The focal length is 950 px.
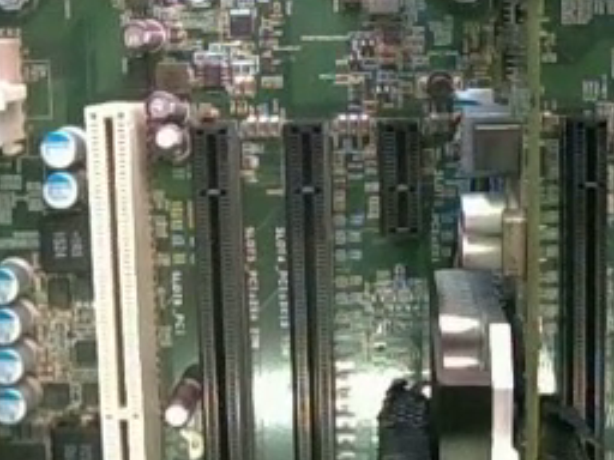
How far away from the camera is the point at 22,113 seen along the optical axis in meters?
0.22

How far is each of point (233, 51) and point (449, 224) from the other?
6.2 cm

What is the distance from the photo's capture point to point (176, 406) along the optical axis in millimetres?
221

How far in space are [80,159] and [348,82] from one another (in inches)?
2.40

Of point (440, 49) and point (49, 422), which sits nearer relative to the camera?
point (440, 49)

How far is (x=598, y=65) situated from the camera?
203 mm

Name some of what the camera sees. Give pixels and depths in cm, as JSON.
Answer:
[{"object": "gpu", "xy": [473, 434], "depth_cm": 13.0}, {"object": "motherboard", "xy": [384, 1], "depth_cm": 20.5}]

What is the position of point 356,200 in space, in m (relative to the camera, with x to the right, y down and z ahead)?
(0.011, -0.007, 0.215)

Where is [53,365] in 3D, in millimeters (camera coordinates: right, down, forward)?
(-57, 30, 228)

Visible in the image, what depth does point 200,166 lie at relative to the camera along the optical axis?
214 mm

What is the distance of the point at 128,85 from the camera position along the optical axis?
0.21m

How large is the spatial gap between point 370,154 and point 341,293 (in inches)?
1.28

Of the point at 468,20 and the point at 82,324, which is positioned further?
the point at 82,324

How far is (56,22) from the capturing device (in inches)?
8.39

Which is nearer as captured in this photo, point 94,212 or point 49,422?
point 94,212

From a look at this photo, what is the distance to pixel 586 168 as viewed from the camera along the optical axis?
0.20 meters

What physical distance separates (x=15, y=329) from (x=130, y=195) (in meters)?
0.04

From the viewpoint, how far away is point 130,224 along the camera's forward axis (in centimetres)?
21.0
